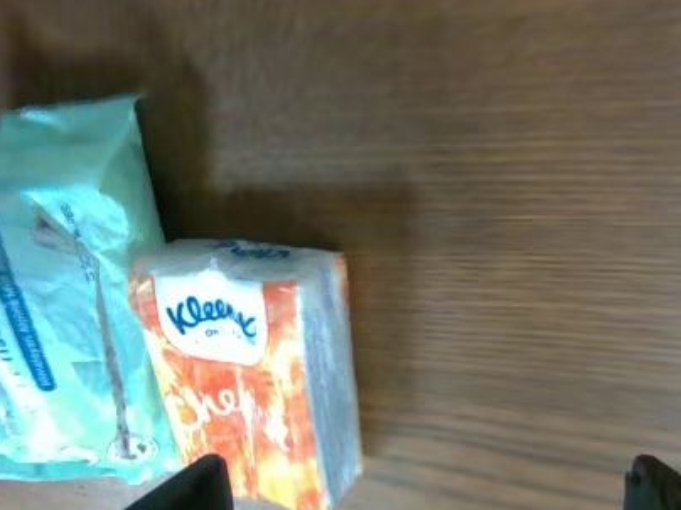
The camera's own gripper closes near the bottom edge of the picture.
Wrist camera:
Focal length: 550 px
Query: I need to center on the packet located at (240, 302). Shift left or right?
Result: left
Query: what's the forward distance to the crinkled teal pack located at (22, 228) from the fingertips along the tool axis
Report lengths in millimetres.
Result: 53
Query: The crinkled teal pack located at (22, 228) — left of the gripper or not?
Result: yes
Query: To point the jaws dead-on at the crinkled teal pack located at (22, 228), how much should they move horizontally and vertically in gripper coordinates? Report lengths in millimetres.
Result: left 97, then up 29
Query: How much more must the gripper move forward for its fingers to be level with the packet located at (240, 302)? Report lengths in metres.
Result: 0.046
